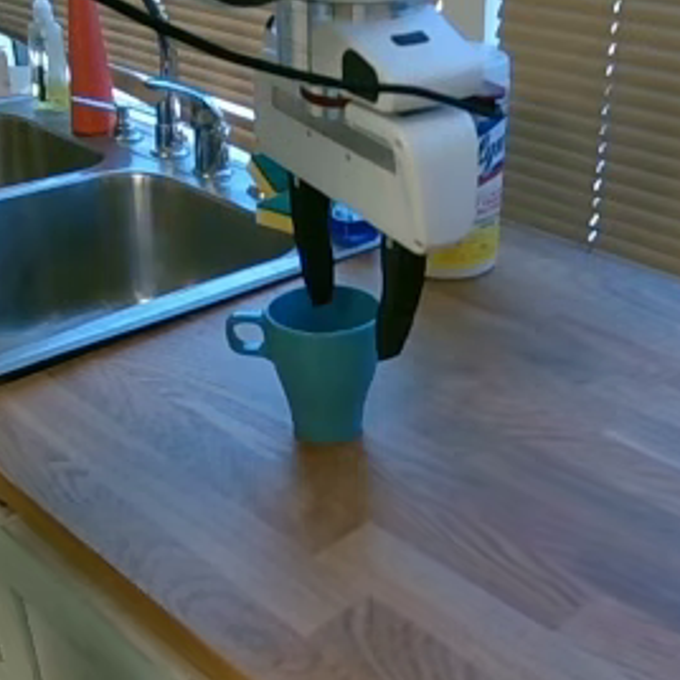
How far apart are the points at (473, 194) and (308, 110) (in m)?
0.132
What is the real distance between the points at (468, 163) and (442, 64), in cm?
5.2
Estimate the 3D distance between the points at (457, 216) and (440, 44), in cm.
8.9
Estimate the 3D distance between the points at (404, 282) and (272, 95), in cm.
15.4
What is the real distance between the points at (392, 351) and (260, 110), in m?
0.183
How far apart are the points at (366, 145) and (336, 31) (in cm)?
6.8
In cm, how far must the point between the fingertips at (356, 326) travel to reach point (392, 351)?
4.9
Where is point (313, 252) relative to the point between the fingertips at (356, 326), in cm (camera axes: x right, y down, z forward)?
-2.9, -5.0, -0.1
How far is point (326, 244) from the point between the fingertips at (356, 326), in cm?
5.9
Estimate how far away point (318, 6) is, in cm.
52.1
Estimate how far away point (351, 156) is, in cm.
57.8
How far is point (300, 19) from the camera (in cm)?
53.0
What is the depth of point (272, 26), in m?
0.638
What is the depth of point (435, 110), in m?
0.523
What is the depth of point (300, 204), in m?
0.667
